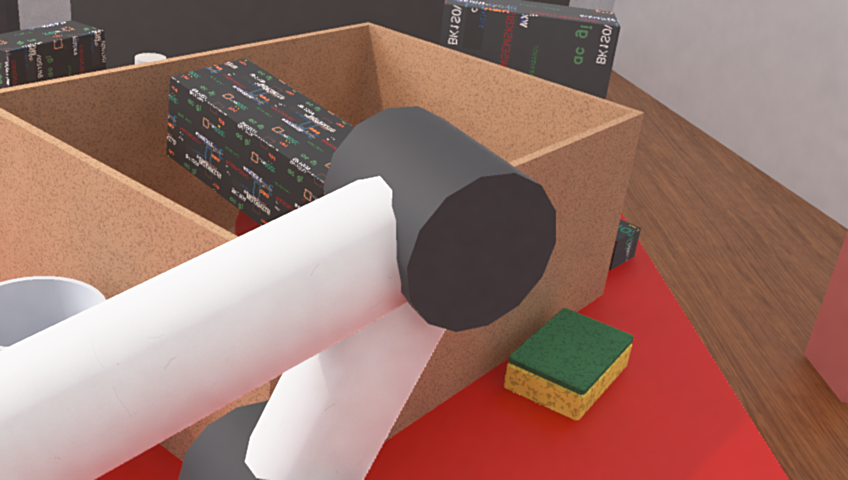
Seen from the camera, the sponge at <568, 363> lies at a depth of 67.5 cm.
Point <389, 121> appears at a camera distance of 38.6 cm.
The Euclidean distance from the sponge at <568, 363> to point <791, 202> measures 302.9 cm.
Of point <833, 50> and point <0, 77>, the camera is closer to point <0, 77>.
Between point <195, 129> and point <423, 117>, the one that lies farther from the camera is point <195, 129>.
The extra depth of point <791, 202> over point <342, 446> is 304.8 cm.
